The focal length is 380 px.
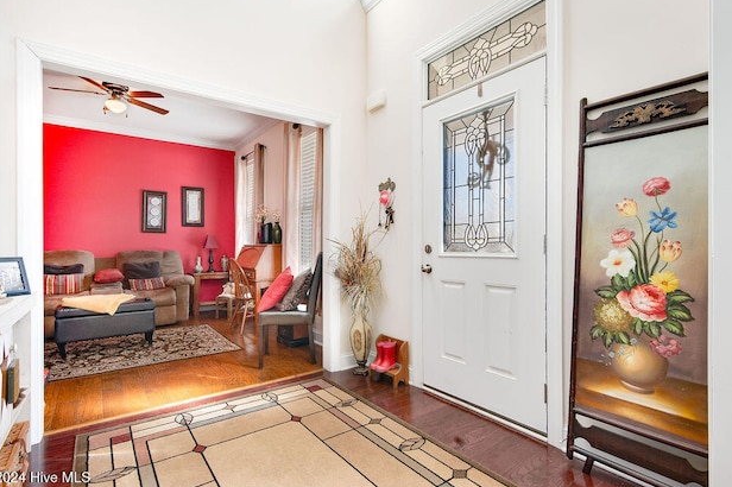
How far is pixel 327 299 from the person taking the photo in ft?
11.2

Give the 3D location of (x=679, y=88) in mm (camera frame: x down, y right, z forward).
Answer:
(-684, 1382, 1697)

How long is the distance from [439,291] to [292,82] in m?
2.08

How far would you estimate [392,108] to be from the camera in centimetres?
326

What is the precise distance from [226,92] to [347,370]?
251 cm

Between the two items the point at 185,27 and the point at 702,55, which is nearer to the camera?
the point at 702,55

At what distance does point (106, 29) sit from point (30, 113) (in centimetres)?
71

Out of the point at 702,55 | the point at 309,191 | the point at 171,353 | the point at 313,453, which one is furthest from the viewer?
the point at 309,191

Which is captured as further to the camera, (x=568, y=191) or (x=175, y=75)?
(x=175, y=75)

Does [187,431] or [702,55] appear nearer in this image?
[702,55]

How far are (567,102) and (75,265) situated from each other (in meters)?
5.82

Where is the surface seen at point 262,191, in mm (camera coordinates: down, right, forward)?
(-801, -1615, 5846)

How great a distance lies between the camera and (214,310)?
634 cm

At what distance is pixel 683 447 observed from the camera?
60.7 inches

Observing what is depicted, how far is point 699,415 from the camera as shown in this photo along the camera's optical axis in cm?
157

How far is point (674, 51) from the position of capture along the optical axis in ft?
5.65

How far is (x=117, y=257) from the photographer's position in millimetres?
5576

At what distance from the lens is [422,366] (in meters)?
2.96

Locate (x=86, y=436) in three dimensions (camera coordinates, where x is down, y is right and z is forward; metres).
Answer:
(1.13, -1.63, 2.17)

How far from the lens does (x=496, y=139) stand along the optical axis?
98.0 inches

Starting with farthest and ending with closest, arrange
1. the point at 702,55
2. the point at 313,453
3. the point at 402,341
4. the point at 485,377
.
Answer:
the point at 402,341
the point at 485,377
the point at 313,453
the point at 702,55

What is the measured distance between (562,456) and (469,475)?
0.57 metres

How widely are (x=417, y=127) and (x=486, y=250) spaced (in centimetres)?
113
